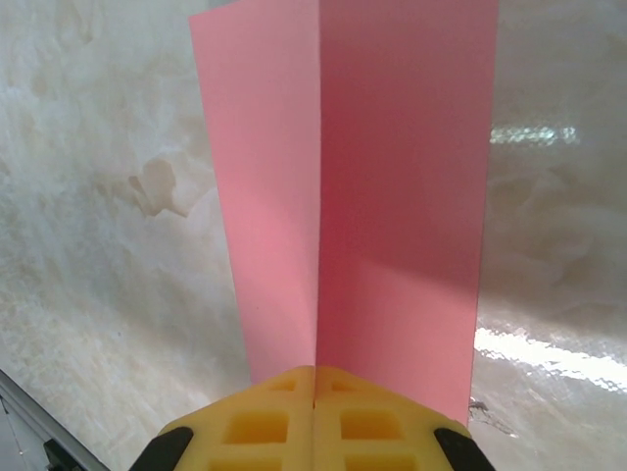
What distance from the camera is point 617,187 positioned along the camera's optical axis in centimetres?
8.2

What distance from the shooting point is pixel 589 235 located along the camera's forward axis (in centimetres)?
8.7

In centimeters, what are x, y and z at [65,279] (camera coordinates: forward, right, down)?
(28.9, -18.8, 3.0)

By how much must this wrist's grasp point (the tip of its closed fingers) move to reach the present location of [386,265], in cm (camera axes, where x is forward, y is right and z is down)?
(2.5, 2.2, -2.7)

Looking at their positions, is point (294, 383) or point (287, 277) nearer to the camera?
point (294, 383)

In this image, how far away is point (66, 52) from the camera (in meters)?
0.194

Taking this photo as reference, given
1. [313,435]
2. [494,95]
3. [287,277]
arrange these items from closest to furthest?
[313,435]
[494,95]
[287,277]

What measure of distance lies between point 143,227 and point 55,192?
10.2 centimetres

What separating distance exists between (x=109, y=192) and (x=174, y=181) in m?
0.063

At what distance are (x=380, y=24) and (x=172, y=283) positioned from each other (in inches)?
6.07

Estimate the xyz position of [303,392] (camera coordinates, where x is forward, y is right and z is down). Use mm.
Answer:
(75, -2, 30)

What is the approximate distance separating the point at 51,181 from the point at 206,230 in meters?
0.154

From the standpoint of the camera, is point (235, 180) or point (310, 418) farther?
point (235, 180)

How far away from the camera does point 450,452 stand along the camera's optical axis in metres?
0.056

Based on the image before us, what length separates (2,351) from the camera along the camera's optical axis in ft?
1.638

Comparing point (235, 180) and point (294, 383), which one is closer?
point (294, 383)

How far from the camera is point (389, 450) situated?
5.7 centimetres

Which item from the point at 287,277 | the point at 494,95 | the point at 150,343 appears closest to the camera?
the point at 494,95

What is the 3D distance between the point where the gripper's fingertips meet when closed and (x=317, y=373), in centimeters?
1.1

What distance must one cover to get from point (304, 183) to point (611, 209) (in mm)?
83

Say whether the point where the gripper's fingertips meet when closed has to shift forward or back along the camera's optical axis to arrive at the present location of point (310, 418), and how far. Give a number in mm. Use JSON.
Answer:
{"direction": "back", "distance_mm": 27}

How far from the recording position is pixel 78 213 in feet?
0.788

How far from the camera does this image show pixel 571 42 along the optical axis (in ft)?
0.261

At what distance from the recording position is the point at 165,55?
152 mm

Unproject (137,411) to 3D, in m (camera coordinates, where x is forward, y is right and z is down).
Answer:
(0.279, -0.129, 0.125)

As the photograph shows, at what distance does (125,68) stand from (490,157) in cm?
15.7

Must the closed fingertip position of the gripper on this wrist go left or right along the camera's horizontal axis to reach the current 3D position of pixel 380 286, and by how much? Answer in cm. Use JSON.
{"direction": "right", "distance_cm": 2.0}
